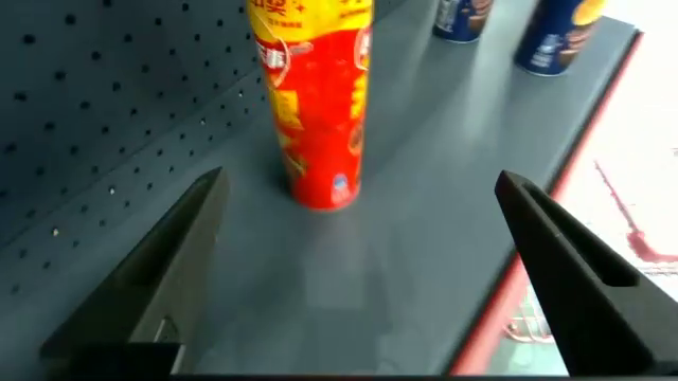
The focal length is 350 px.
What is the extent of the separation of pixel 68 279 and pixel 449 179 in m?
0.346

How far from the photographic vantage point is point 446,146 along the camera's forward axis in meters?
0.351

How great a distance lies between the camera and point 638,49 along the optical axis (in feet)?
1.436

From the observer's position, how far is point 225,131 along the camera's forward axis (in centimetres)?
36.5

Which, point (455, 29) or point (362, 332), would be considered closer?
point (362, 332)

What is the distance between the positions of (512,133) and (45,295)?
45.2cm

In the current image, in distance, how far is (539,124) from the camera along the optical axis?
1.188 feet

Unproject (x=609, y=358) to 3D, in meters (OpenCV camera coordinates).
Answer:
(0.057, 0.034, 0.072)

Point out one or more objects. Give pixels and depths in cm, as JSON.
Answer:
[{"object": "upright red can", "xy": [317, 116], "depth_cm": 22.2}]

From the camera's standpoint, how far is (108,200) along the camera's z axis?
0.988ft

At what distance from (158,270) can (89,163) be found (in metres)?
0.248

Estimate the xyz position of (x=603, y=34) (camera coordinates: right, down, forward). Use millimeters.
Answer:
(353, -216, 456)

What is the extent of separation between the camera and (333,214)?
31.2cm

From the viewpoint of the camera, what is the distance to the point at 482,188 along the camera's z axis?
31.7cm

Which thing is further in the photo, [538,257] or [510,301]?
[510,301]

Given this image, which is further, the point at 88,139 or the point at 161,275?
the point at 88,139

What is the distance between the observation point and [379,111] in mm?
388

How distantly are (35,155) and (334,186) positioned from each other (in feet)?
0.714
